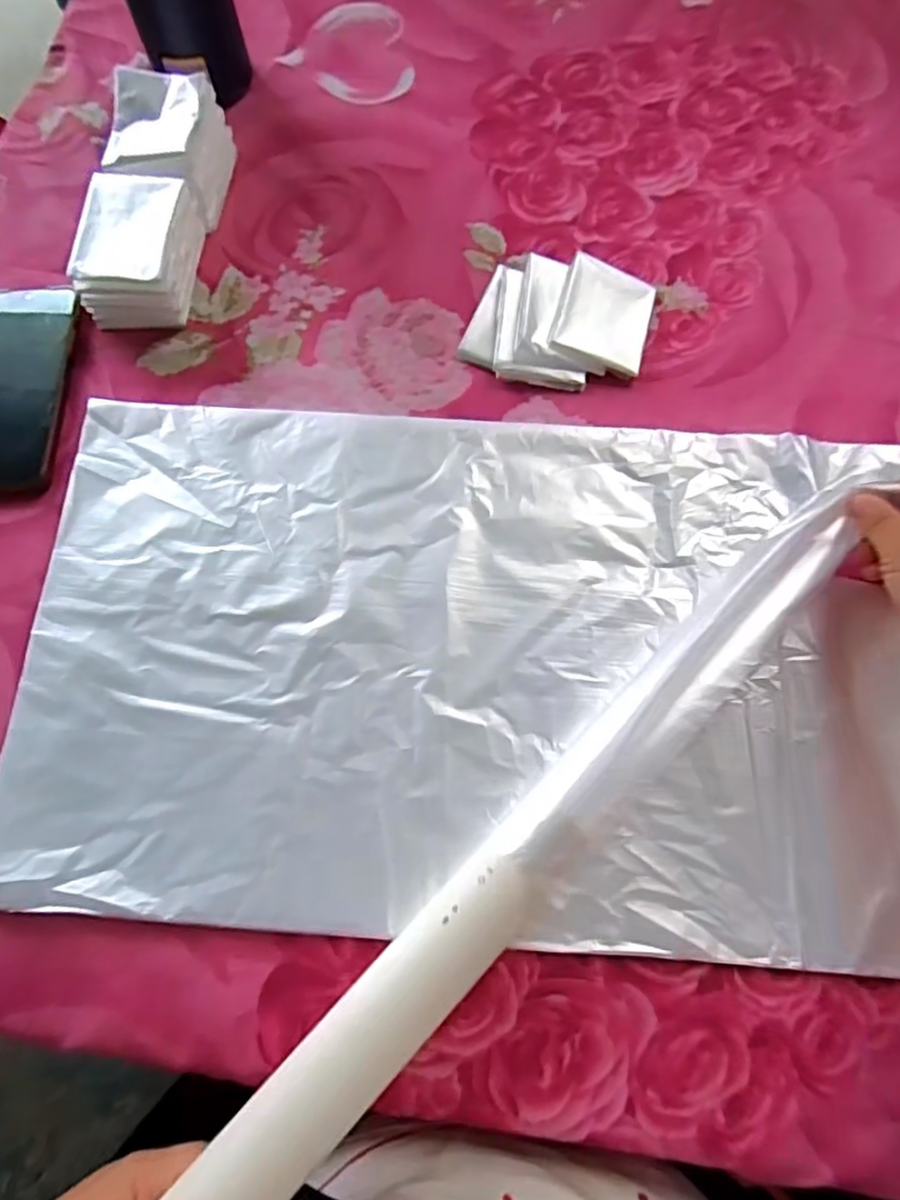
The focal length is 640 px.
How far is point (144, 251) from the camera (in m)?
0.42
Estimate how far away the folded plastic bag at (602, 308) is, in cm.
44.6
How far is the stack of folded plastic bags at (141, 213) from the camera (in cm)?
47.5
